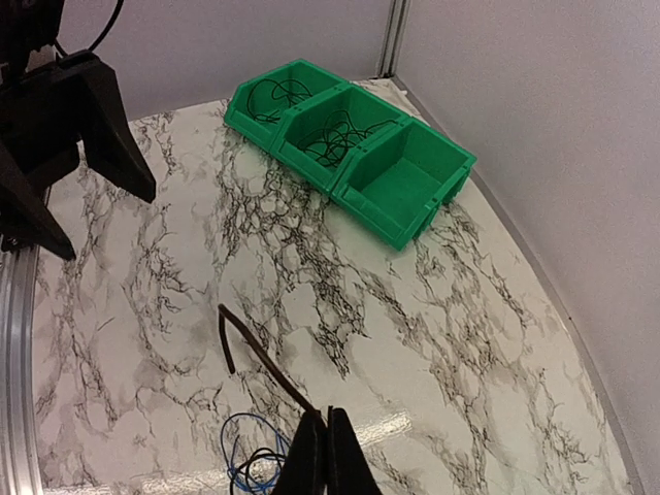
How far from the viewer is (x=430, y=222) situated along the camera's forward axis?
0.455 metres

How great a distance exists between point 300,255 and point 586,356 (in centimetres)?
43.4

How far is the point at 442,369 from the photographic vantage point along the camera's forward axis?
379 mm

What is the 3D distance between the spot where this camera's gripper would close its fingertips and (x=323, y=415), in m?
0.281

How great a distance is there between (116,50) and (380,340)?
67.2 cm

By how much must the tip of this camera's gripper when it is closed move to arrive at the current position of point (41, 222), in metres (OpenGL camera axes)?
(-0.119, 0.061, -0.024)

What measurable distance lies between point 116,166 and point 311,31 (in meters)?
0.624

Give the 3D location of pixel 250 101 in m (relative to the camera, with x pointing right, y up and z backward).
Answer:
(-0.120, 0.241, -0.559)

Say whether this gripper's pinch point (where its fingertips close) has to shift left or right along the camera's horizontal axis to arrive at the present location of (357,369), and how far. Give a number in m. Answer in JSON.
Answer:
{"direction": "right", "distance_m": 0.039}

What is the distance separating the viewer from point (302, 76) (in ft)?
1.953

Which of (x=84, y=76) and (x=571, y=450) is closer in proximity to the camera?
(x=84, y=76)

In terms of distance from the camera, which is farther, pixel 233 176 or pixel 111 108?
pixel 233 176

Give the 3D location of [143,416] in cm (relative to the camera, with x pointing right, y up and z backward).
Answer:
(-19.2, -18.5, -32.2)

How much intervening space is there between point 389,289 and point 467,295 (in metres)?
0.108

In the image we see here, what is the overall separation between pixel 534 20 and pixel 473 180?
0.293 metres

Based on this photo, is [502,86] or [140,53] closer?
[502,86]

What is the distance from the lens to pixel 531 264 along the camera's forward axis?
475 millimetres

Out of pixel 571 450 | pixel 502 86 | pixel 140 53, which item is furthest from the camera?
pixel 140 53

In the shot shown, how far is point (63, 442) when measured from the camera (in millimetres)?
287

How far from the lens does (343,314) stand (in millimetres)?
411

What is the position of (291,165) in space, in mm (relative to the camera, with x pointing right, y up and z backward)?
(-42, 112, -495)

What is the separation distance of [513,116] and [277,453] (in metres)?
0.551

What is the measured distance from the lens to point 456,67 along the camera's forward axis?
55.6cm

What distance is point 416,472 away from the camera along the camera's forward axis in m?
0.312

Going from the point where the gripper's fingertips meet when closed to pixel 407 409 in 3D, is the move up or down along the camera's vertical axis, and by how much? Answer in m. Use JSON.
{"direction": "down", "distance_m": 0.127}

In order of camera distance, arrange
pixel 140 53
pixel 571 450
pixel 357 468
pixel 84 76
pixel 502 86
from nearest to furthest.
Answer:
pixel 357 468
pixel 84 76
pixel 571 450
pixel 502 86
pixel 140 53

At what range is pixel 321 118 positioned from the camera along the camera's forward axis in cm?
53.5
